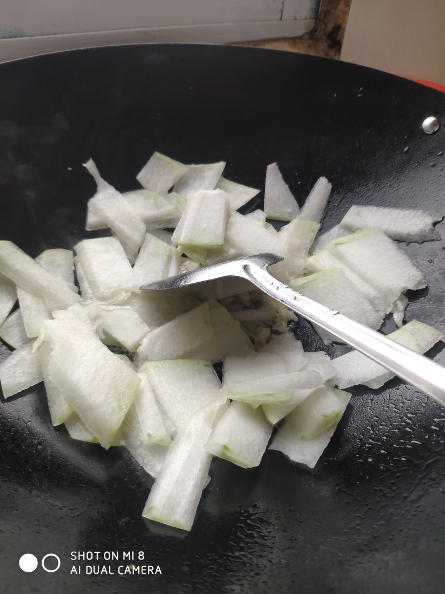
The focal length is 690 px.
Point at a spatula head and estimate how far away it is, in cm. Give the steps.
Location: (215, 271)
Endpoints: (141, 289), (281, 257)
Size in the image = sqrt((281 - 141)**2 + (289 - 257)**2) = 144 px
Physical size ~ 8.1 cm
Distance from the camera = focal length * physical size / size in the image = 690 * 8.1 / 144 = 38.8 cm
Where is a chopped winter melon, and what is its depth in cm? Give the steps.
Location: (184, 471)
Endpoints: (163, 523), (216, 396)
Size in the image = sqrt((216 - 163)**2 + (523 - 396)**2) = 138 px
Physical size ~ 6.7 cm
Distance from the camera = focal length * physical size / size in the image = 690 * 6.7 / 138 = 33.5 cm
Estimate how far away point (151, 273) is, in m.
0.43
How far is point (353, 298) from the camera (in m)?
0.41
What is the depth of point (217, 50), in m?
0.48
